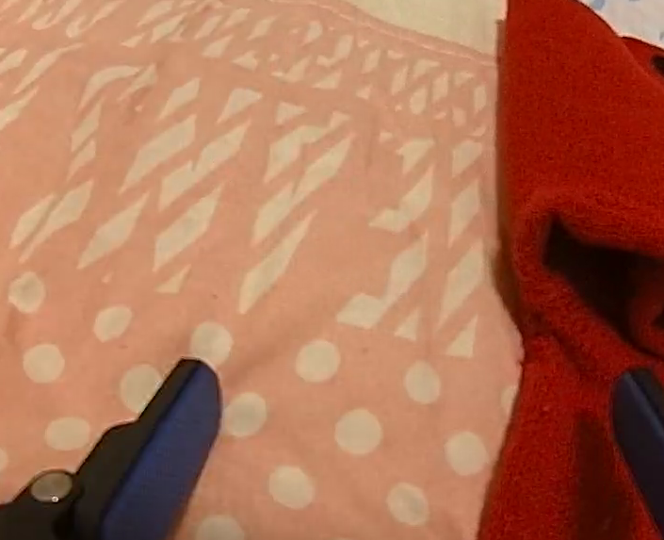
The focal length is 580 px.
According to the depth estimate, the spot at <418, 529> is 102 mm from the camera.
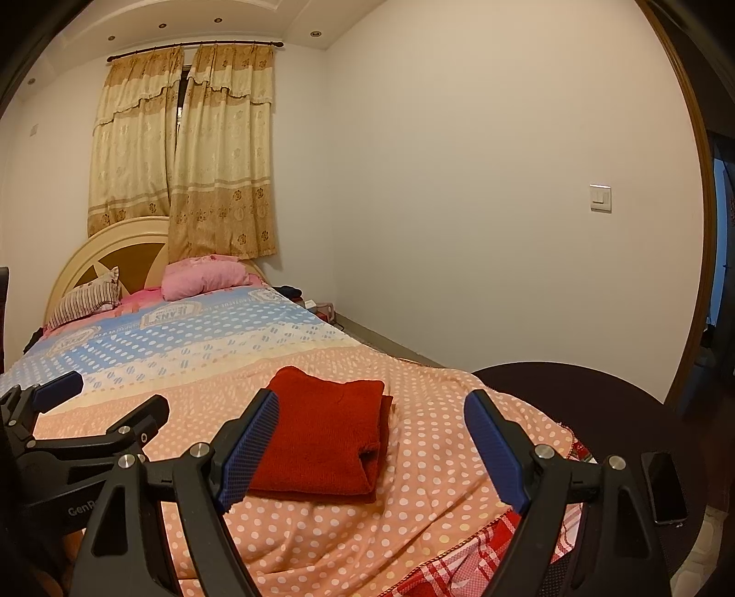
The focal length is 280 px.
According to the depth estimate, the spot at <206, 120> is 1399 mm from the camera.
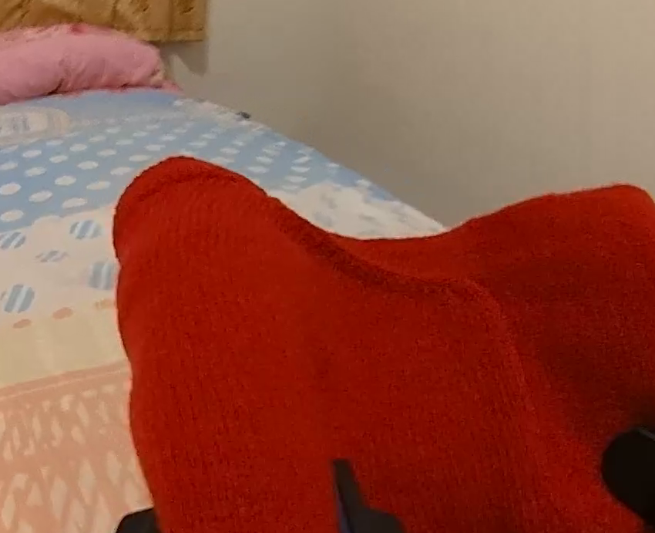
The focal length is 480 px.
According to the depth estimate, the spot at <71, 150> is 604 mm from the camera.
